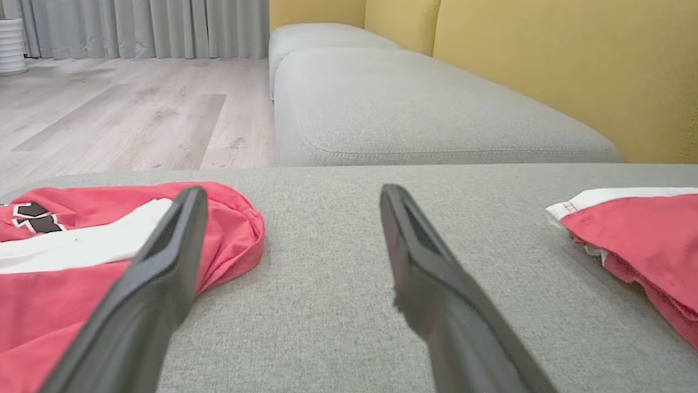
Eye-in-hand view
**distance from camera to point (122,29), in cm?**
334.6 cm.

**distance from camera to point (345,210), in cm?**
39.2 cm.

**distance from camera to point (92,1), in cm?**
320.8 cm.

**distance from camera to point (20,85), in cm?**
240.6 cm.

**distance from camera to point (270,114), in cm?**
204.7 cm.

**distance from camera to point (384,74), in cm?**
107.4 cm.

